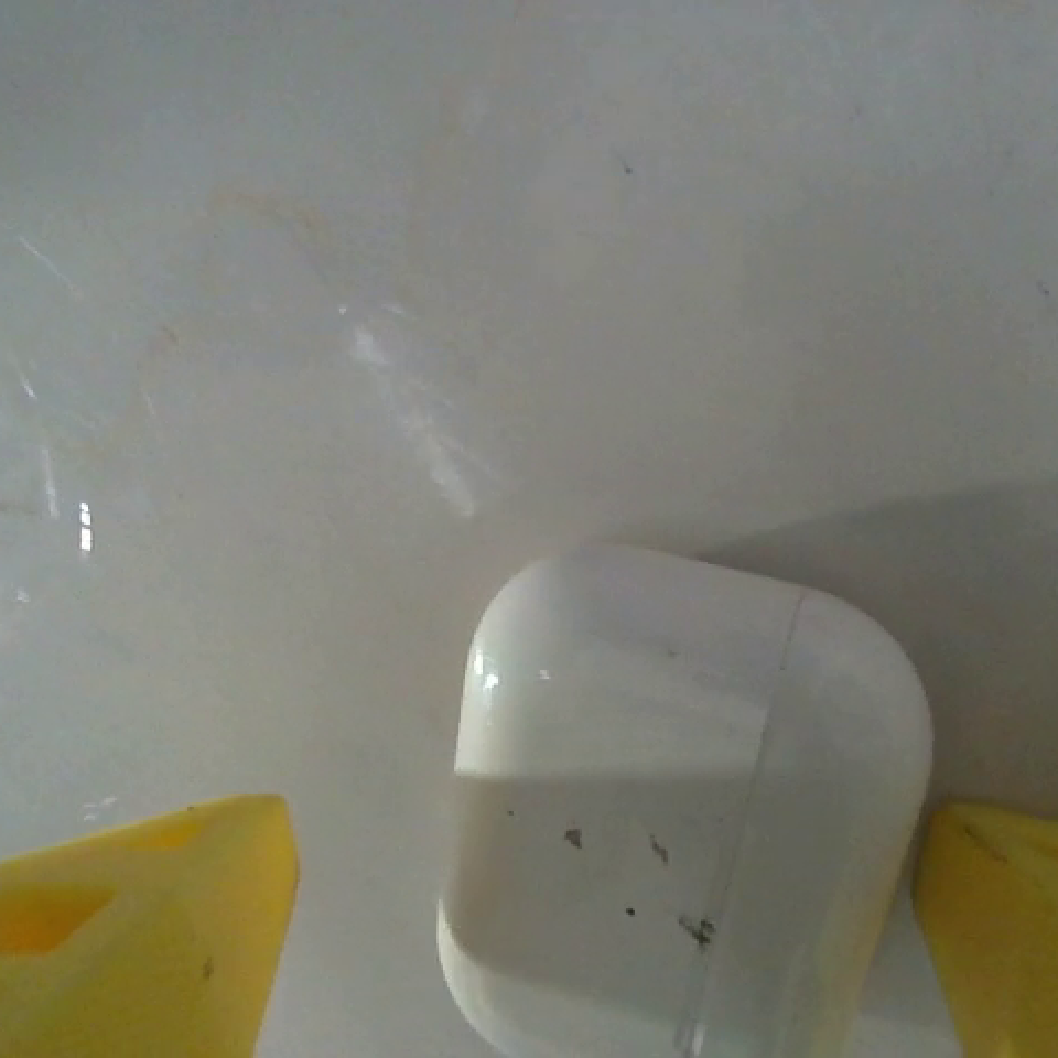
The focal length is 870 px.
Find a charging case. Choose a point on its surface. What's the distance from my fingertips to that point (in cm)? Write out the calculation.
Where the fingertips would meet: pixel (609, 838), depth ≈ 9.4 cm
Charging case: pixel (679, 838), depth ≈ 7.9 cm
Forward = object depth - fingertip depth = 7.9 - 9.4 = -1.5 cm
Right of the fingertips ≈ 0.6 cm
Down from the fingertips ≈ -0.5 cm
Total distance = √(forward² + right² + down²) = √((-1.5)² + 0.6² + (-0.5)²) = 1.7 cm
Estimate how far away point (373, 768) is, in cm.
10.9
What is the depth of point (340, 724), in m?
0.109
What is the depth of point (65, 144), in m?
0.098
